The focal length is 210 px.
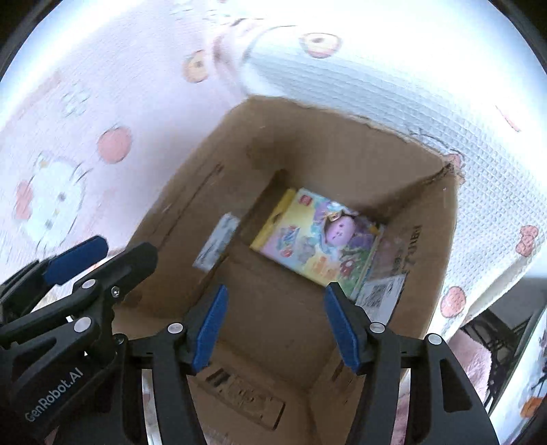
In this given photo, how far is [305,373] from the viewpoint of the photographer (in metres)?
0.259

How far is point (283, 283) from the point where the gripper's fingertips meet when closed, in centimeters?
19.2

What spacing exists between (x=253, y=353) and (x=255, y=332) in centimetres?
3.4

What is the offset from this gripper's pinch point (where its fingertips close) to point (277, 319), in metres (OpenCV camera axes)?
(0.005, 0.099, 0.169)

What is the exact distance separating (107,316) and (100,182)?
0.342 meters

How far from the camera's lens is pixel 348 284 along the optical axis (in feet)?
0.933

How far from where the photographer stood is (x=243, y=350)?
0.920ft

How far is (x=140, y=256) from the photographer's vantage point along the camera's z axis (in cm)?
11.0

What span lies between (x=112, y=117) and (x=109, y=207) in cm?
16.8

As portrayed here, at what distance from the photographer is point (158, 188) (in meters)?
0.347

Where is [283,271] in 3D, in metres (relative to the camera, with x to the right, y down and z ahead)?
(0.016, 0.064, 0.320)

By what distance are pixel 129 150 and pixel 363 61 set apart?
15.88 inches

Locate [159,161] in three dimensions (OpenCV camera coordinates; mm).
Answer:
(-207, -124, 326)

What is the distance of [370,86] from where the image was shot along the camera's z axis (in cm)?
20.3

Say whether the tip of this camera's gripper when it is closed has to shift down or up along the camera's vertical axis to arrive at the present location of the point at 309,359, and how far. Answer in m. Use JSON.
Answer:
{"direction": "down", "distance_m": 0.156}

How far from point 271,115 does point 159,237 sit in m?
0.192

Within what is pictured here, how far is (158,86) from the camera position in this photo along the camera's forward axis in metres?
0.251

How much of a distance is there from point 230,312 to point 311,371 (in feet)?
0.509

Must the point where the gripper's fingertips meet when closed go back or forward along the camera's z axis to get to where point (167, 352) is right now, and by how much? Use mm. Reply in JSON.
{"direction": "back", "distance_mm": 71}

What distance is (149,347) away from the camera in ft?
0.210

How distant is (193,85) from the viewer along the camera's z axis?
0.916 ft

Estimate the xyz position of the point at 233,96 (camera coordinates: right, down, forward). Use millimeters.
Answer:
(-72, -238, 317)
